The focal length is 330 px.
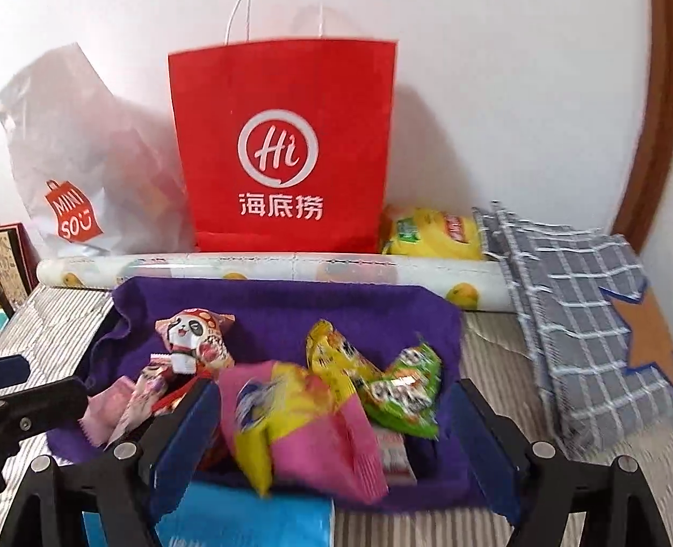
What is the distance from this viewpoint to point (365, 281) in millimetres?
338

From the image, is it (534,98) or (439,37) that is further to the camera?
(534,98)

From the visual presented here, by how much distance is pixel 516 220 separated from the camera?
0.35 metres

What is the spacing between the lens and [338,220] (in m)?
0.36

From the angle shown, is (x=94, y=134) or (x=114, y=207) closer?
(x=94, y=134)

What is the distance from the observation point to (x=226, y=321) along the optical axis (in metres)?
0.32

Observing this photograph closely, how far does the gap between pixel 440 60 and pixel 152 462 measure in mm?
475

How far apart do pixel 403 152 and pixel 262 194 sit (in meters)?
0.21

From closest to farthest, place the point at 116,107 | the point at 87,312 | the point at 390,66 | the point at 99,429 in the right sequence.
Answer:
the point at 99,429 → the point at 390,66 → the point at 116,107 → the point at 87,312

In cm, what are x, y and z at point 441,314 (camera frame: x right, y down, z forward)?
(10.4, 4.0, 31.3)

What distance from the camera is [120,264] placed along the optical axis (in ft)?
1.11

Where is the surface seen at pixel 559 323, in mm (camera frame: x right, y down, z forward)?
(213, 44, 262)

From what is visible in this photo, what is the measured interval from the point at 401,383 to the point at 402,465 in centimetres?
5.9

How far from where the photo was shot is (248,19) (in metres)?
0.33

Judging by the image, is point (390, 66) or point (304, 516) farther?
point (390, 66)

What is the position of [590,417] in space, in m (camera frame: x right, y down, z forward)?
(0.227, 0.123, 0.209)

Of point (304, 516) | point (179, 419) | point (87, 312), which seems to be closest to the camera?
point (179, 419)

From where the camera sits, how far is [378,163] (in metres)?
0.32

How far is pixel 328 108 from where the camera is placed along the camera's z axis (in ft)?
0.94

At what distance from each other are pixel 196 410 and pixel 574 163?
1.889 feet

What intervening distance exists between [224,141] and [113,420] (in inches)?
11.22

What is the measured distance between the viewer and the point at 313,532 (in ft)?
0.44

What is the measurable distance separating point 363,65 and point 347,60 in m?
0.02
